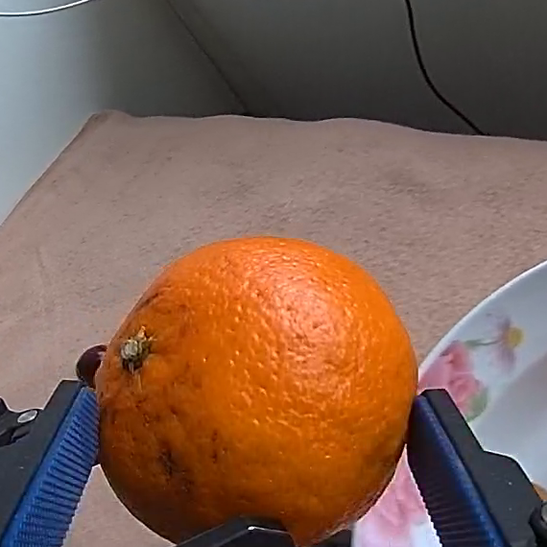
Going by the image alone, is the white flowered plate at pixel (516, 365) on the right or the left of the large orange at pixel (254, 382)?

right

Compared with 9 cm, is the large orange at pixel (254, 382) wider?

No.

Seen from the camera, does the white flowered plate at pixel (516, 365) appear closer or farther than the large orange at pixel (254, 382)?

farther

